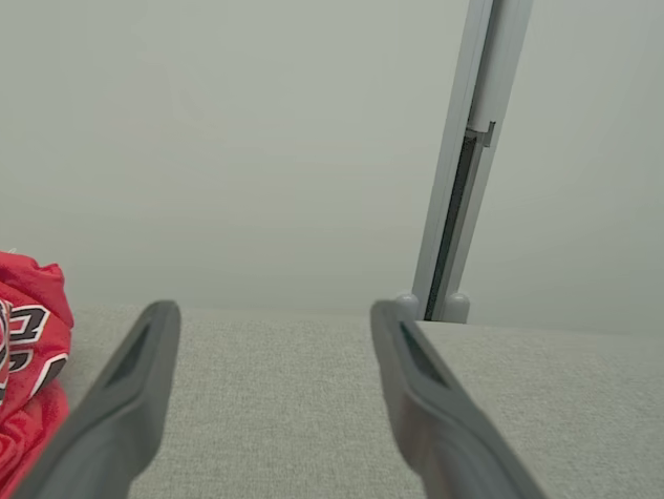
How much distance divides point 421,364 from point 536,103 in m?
0.71

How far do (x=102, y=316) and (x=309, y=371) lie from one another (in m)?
0.19

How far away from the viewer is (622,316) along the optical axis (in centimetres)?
85.7

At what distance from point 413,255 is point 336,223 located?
12.9 cm

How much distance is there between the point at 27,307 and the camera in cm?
29.2

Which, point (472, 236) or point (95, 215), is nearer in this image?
point (95, 215)

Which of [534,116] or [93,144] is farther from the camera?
[534,116]

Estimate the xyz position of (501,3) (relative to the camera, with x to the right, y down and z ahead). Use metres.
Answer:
(0.213, -0.309, 0.676)

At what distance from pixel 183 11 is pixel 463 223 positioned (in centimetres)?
47.5

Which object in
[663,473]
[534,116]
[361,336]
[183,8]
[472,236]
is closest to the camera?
[663,473]

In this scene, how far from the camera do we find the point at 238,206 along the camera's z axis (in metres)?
0.71

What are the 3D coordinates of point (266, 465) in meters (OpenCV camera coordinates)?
(-0.035, 0.118, 0.270)

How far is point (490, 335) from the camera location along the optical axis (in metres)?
0.46

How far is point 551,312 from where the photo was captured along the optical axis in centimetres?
84.3

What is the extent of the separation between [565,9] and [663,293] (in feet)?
1.55

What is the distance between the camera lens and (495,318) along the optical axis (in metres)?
0.83

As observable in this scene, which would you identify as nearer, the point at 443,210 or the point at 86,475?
the point at 86,475

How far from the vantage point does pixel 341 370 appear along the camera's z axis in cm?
36.9

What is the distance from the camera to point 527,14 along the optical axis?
675 millimetres

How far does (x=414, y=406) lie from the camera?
79 mm

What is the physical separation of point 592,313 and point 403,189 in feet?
1.28

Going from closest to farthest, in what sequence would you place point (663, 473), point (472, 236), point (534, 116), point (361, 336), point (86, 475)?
point (86, 475) → point (663, 473) → point (361, 336) → point (534, 116) → point (472, 236)

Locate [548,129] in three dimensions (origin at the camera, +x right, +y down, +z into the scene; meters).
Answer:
(0.296, -0.163, 0.734)
